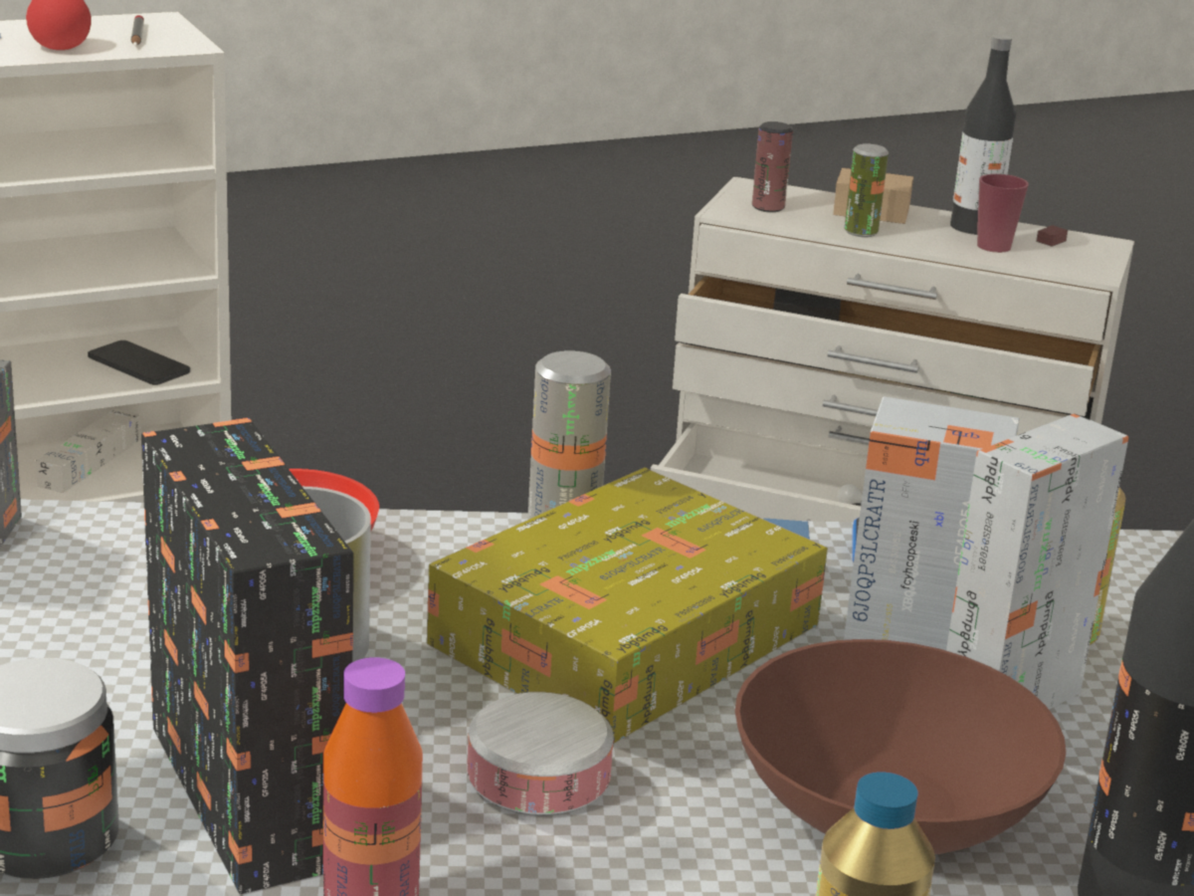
> Planning a pinch grasp on the box seen at (626, 597): how wide is it? Reply in plain English.
The box seen at (626, 597) has a width of 0.8ft.
> How far is the box seen at (626, 597) from me, looking through this camera? Reply in plain English.
From the viewpoint of this photo, the box seen at (626, 597) is 4.2ft away.
> Find the distance between the bowl seen at (902, 730) and the camera. Reply in plain English.
The distance between the lens and the bowl seen at (902, 730) is 4.1ft.
